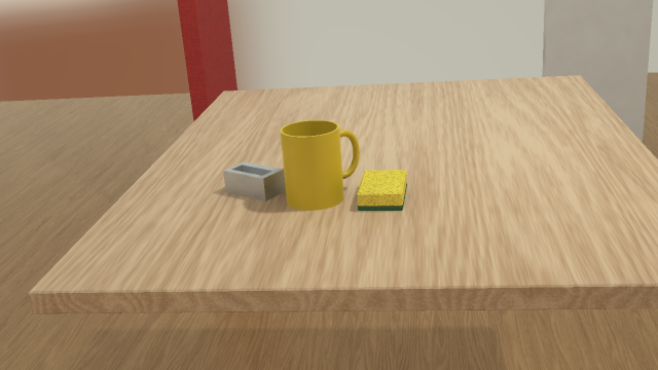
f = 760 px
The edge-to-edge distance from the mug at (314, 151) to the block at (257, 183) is 1.9cm.
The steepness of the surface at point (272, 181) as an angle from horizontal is 89 degrees.
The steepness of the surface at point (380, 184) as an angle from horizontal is 0 degrees.
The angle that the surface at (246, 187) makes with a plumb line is 0 degrees.
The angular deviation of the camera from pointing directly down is 70 degrees.
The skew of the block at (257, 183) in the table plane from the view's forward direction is 52 degrees.
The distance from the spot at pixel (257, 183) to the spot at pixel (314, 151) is 11.7cm.
